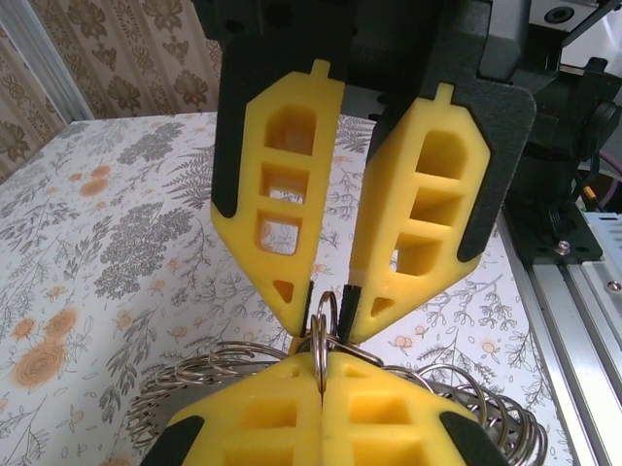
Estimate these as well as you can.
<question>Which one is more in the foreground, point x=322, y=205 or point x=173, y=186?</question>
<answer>point x=322, y=205</answer>
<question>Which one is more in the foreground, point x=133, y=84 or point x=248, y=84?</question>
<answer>point x=248, y=84</answer>
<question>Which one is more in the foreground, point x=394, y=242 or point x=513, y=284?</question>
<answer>point x=394, y=242</answer>
